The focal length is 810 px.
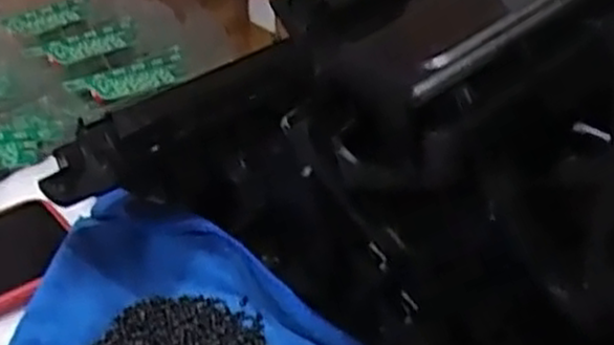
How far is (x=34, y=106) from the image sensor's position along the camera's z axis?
771mm

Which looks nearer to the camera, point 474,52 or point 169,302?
point 474,52

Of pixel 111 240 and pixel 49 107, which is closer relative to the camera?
pixel 111 240

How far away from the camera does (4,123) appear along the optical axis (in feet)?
2.434

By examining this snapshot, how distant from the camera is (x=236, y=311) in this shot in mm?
426

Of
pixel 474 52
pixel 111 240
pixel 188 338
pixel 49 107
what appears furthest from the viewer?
pixel 49 107

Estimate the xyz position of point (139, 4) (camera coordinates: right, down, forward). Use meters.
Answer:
(-0.198, -0.199, 0.942)

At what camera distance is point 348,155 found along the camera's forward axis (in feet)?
0.917

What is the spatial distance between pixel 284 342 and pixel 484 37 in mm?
206

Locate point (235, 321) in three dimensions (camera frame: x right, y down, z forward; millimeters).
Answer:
(-37, 77, 417)

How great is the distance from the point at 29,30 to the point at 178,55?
18.8cm

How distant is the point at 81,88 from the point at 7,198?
0.300 m

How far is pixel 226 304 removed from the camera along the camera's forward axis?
1.423 ft

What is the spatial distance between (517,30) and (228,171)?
0.195 meters

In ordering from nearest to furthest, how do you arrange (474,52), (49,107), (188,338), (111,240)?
1. (474,52)
2. (188,338)
3. (111,240)
4. (49,107)

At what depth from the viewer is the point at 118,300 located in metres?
0.425

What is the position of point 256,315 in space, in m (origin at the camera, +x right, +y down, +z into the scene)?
(-0.027, 0.074, 0.422)

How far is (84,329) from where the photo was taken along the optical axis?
0.402 m

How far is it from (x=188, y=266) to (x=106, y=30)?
501 millimetres

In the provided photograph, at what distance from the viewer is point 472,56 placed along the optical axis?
0.259m

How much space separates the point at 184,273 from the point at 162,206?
0.129 feet

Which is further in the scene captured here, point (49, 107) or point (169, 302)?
point (49, 107)

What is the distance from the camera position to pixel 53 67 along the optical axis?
0.809 m
